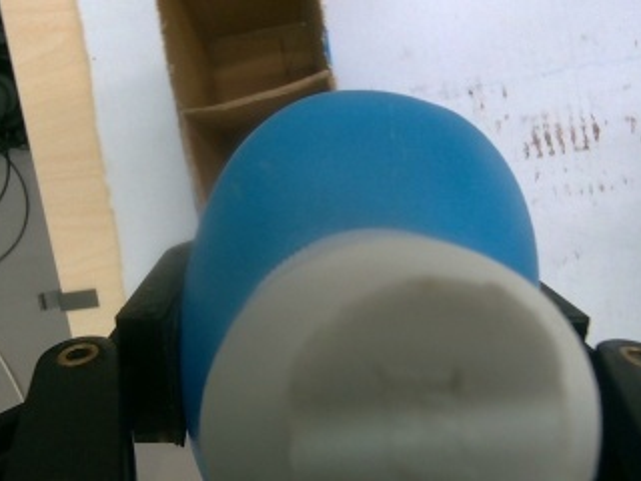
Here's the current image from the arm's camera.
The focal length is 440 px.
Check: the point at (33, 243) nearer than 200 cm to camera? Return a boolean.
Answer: true
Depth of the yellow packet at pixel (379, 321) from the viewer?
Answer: I can't see the yellow packet here.
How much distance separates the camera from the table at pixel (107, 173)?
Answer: approximately 43.7 cm
